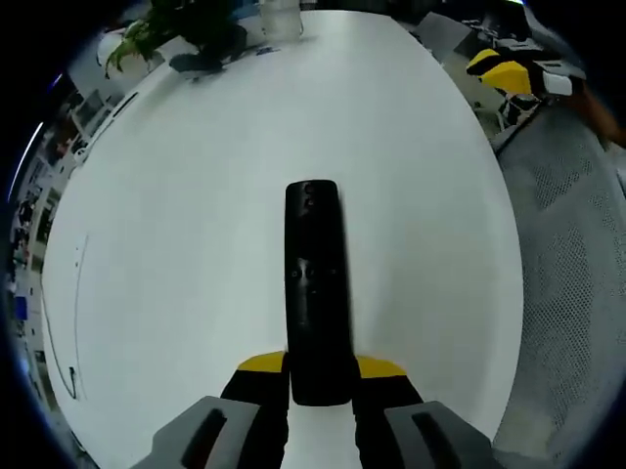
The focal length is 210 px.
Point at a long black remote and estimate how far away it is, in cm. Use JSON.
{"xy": [323, 362], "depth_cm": 10.3}
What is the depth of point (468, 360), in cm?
11.8
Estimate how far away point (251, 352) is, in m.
0.127
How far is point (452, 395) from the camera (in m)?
0.110
